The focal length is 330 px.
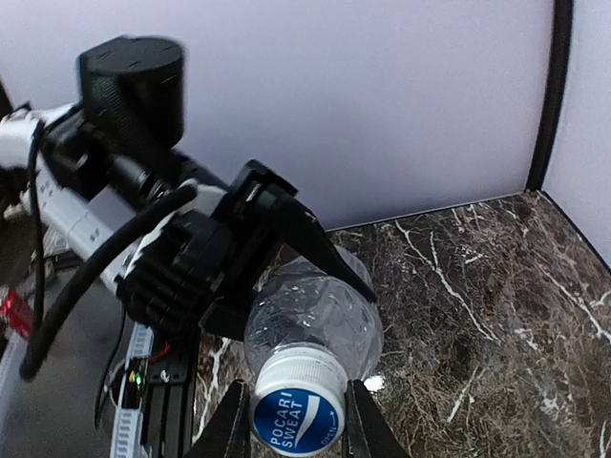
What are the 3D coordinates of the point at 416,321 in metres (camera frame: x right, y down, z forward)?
(0.169, 0.128, 0.426)

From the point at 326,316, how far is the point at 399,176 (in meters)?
0.49

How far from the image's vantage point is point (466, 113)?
19.95 inches

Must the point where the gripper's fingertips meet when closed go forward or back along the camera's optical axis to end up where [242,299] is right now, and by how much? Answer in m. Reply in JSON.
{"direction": "forward", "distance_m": 0.085}

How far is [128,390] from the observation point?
1.341 ft

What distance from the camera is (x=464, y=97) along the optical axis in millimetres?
488

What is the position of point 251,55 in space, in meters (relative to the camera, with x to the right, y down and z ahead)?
(-0.065, -0.251, 0.424)

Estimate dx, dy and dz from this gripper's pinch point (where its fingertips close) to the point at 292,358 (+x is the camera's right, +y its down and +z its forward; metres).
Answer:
(-0.002, -0.013, 0.001)

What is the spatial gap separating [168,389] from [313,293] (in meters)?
0.37

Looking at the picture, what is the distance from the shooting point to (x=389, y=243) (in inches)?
21.39

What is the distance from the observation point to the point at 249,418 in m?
0.08

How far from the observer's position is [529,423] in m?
0.28

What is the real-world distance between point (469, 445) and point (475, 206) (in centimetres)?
43.7

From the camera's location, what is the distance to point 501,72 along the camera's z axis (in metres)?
0.46

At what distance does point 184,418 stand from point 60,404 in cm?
24.6

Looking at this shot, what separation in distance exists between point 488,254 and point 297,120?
15.12 inches

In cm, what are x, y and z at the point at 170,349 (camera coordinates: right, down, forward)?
(-19.1, 18.2, 44.9)

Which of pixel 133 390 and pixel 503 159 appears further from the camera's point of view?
pixel 503 159

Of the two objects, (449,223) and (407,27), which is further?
(449,223)

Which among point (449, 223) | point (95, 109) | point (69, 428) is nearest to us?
point (95, 109)

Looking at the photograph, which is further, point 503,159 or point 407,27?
point 503,159

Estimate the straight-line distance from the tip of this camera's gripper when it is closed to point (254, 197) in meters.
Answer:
0.10

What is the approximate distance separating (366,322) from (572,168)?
63.1cm

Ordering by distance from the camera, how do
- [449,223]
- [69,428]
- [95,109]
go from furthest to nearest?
1. [449,223]
2. [69,428]
3. [95,109]

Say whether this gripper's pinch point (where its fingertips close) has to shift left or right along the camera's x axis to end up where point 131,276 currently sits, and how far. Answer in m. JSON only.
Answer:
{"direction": "left", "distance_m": 0.050}

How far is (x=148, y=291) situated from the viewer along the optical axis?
0.09 metres

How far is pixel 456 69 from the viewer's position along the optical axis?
0.45 metres
